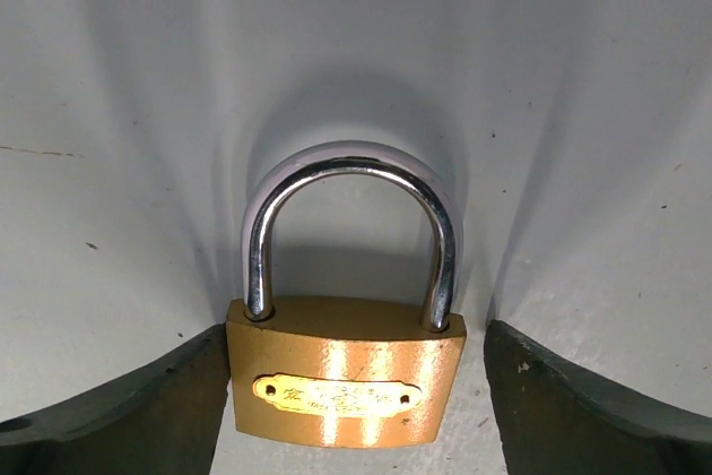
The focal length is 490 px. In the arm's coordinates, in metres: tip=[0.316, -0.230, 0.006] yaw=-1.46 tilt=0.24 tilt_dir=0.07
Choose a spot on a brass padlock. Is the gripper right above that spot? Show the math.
Brass padlock: at (345, 362)
Going straight down, the gripper lands at: (358, 334)
Offset right in the image ~ -0.004 m
Offset up in the image ~ 0.007 m (measured parallel to the ground, though from here the point appears below the landing spot)
Image right, in the arm's axes = (cos(yaw), sin(yaw)) = (cos(-1.46), sin(-1.46)) = (0.111, -0.994)
Image up, in the arm's axes = (-sin(yaw), cos(yaw)) = (0.994, 0.111)
Move = offset right * image right + offset up * image up = -0.004 * (0.111, -0.994) + 0.007 * (0.994, 0.111) = (0.007, 0.005) m
Target = tip + move = (0.316, -0.230) + (0.007, 0.005) = (0.323, -0.225) m
Distance to move = sqrt(0.007**2 + 0.005**2) = 0.009 m
Lined up (within 0.02 m)? 0.009 < 0.02, so yes
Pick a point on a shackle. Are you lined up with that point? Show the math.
Shackle: at (331, 158)
Going straight down, the gripper lands at: (358, 334)
Offset right in the image ~ -0.006 m
Offset up in the image ~ 0.059 m
Image right, in the arm's axes = (cos(yaw), sin(yaw)) = (cos(-1.46), sin(-1.46)) = (0.111, -0.994)
Image up, in the arm's axes = (-sin(yaw), cos(yaw)) = (0.994, 0.111)
Move = offset right * image right + offset up * image up = -0.006 * (0.111, -0.994) + 0.059 * (0.994, 0.111) = (0.058, 0.013) m
Target = tip + move = (0.316, -0.230) + (0.058, 0.013) = (0.374, -0.217) m
Distance to move = sqrt(0.058**2 + 0.013**2) = 0.059 m
Lined up (within 0.02 m)? 0.059 >= 0.02, so no
